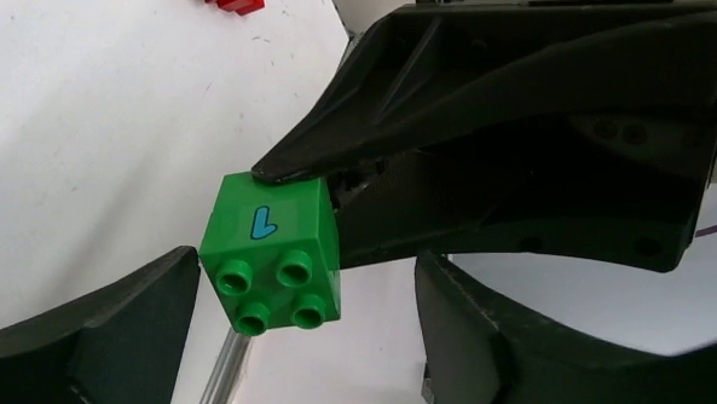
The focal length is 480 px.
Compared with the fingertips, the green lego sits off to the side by 0.007 m to the left.
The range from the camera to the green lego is 0.118 m.
